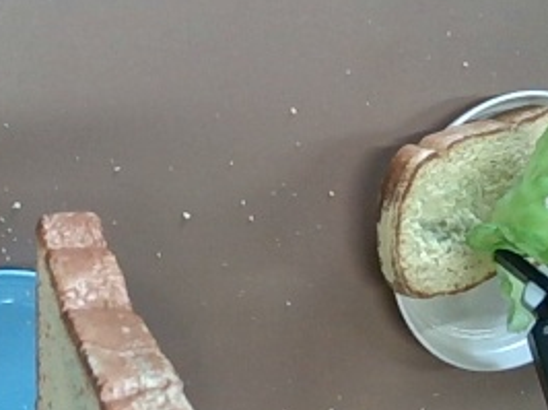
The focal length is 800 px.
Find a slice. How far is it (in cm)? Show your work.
Location: (443, 182)
Edge pixels: (412, 295), (480, 121)
Span in the image = √((480 - 412)² + (295 - 121)²) = 187 px
Physical span ≈ 11.6 cm
Depth = focal length · physical span / span in the image = 800 · 11.6 / 187 = 49.6 cm
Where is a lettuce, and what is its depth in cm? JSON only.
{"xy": [522, 223], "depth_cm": 46.9}
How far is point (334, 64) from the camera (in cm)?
49.2
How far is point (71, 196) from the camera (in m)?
0.457
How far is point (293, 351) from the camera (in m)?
0.533
